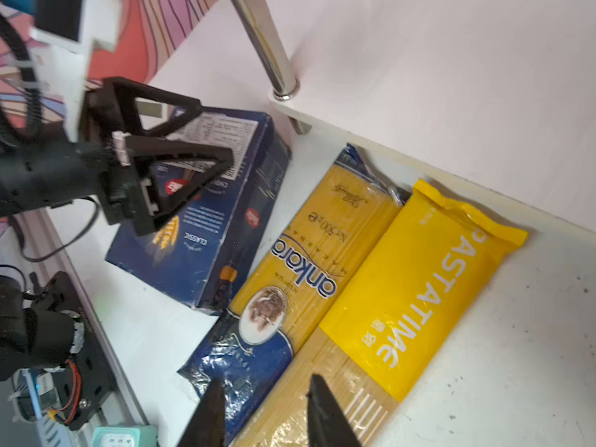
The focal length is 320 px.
<question>Where is the wide Barilla box at column 192, row 260 left-right relative to the gripper fingers, and how far? A rough figure will do. Reply in plain English.</question>
<answer>From here, 71 mm left.</answer>
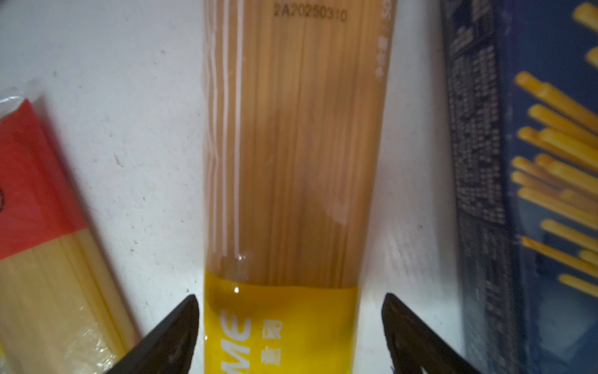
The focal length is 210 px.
<question>Where is the yellow PASTATIME pack at column 272, row 329 left-right relative to the gripper fingers, and how far? A rough figure will do. Reply in plain English.</question>
<answer>From here, 7 mm left.</answer>
